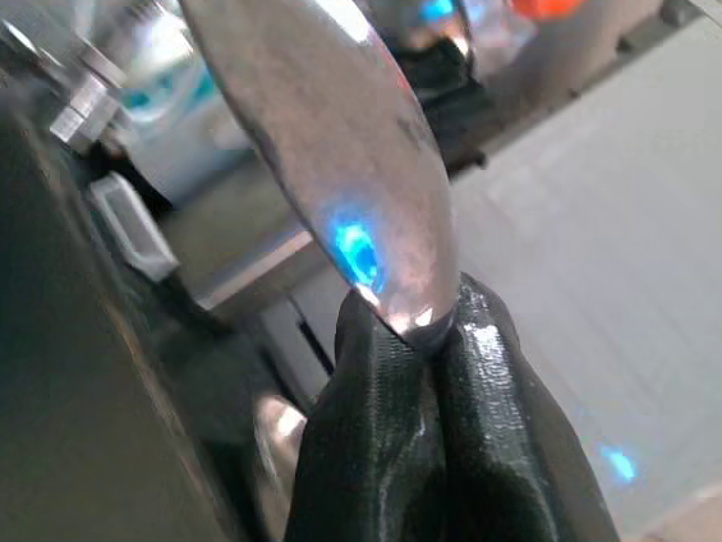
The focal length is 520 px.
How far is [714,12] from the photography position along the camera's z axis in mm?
694

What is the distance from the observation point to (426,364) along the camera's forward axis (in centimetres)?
6.8

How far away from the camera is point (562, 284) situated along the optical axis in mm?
686

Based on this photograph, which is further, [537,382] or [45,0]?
[45,0]

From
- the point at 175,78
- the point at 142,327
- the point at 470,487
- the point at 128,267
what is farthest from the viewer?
the point at 175,78

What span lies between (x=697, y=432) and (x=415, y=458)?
26.48 inches

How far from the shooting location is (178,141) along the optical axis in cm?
45.1

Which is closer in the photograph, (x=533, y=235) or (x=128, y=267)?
(x=128, y=267)

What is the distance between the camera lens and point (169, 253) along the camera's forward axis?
0.405 m

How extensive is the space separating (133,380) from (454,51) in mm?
382

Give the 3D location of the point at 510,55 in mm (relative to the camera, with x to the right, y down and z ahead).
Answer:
(144, -208, 486)

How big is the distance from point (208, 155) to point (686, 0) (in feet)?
2.272

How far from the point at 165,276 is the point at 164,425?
0.145m

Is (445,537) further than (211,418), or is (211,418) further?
(211,418)

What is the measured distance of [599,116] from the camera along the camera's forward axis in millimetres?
726

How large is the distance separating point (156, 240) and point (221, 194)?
7.8cm

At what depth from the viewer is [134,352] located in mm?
325

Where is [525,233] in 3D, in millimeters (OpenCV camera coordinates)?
(233, -54, 713)

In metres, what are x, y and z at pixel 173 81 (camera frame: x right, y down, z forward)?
(-0.165, -0.168, 0.455)

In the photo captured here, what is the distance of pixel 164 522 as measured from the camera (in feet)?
0.951

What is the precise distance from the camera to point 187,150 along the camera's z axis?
456 millimetres

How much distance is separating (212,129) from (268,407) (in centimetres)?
24.8

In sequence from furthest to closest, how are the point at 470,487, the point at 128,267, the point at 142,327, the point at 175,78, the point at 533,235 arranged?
the point at 533,235 > the point at 175,78 > the point at 128,267 > the point at 142,327 > the point at 470,487
